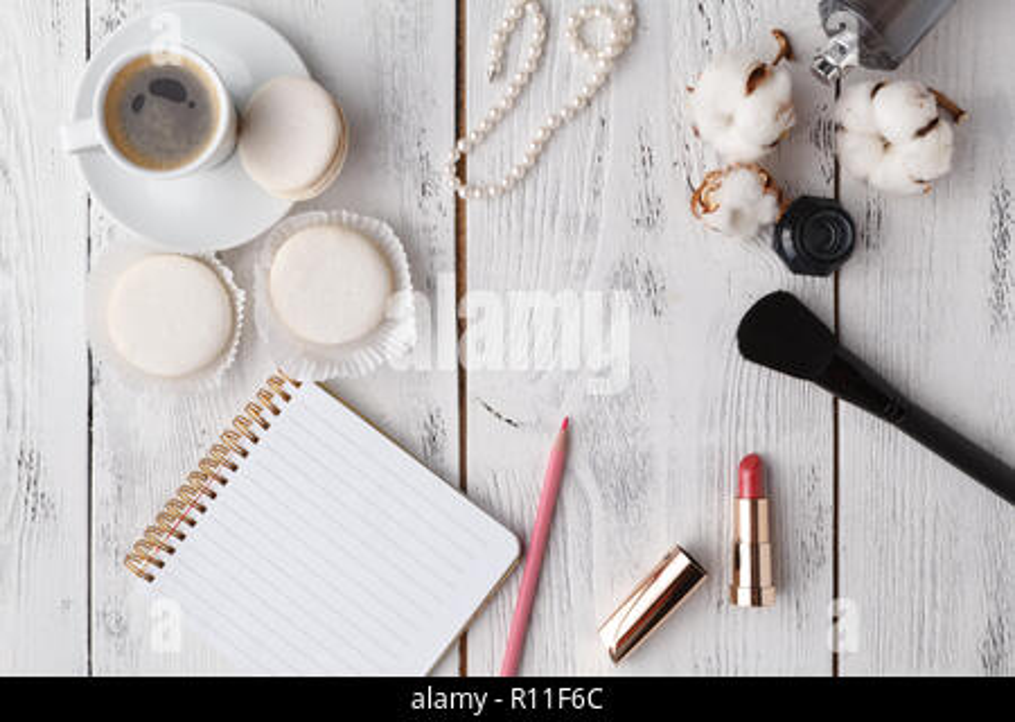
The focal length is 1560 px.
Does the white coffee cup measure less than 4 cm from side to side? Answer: No.
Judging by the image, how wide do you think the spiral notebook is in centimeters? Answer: It's about 12.7 cm across.
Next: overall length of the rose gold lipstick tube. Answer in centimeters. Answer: It's 6.9 cm long.
